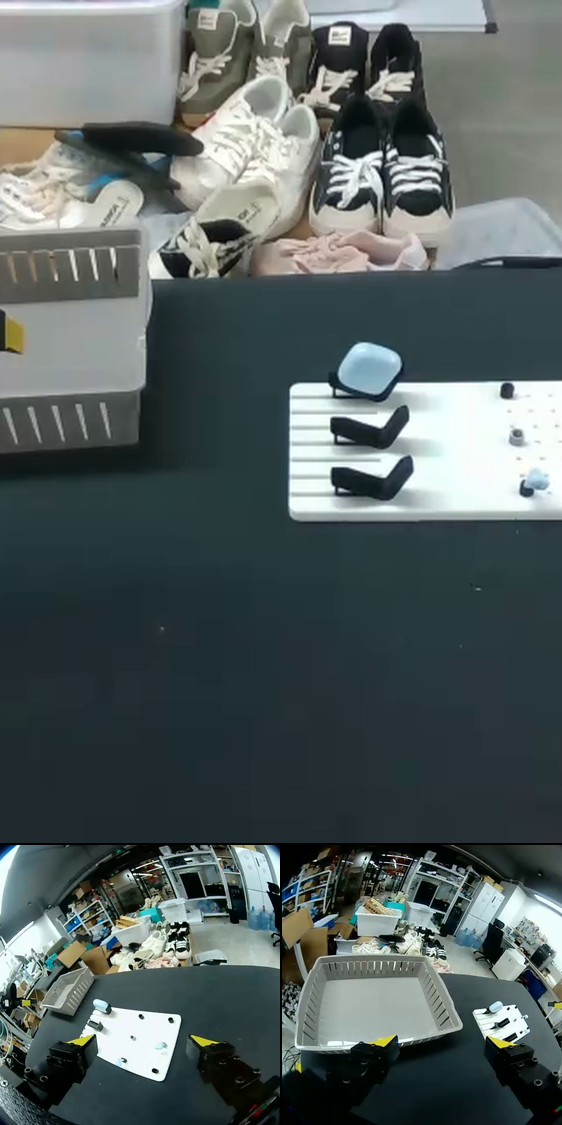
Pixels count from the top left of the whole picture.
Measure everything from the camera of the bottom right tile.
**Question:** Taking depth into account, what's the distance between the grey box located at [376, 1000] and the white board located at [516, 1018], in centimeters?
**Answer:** 54.0 centimeters

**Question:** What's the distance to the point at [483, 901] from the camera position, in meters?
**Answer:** 2.424 meters

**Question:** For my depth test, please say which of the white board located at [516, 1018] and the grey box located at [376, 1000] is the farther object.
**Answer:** the white board

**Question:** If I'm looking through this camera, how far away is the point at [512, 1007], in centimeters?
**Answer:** 44.0 centimeters

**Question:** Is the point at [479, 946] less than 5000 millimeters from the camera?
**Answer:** yes

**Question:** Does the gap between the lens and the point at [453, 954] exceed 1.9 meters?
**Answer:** yes

